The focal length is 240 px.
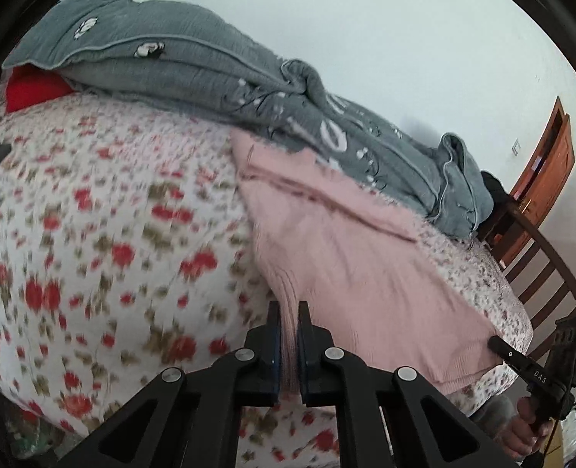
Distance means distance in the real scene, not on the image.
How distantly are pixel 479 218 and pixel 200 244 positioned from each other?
97.7 cm

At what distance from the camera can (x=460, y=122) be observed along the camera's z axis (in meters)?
0.857

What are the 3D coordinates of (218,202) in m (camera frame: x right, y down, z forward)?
(-0.077, -0.036, 0.255)

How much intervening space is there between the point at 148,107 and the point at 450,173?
950mm

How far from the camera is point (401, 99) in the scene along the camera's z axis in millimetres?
806

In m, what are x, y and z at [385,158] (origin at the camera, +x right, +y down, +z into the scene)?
(0.278, -0.219, 0.611)

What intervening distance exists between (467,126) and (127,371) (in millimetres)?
1445

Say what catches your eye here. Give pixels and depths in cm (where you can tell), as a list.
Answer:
- flowered bedspread (98, 231): 14.5 cm
- pink knitted garment (348, 258): 26.7 cm
- bunched grey quilt (213, 70): 42.3 cm
- brown door (548, 161)

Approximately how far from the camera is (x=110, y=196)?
0.176m

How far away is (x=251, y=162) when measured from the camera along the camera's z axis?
32.5cm

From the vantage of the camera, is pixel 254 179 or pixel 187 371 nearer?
pixel 187 371

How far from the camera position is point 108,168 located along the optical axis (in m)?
0.203

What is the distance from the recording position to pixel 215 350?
14.2cm

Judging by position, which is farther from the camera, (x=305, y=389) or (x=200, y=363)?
(x=200, y=363)

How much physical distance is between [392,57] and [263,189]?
90.0 cm

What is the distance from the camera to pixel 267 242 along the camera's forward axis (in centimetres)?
22.9

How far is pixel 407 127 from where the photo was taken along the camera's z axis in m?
0.885

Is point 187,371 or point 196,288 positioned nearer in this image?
point 187,371
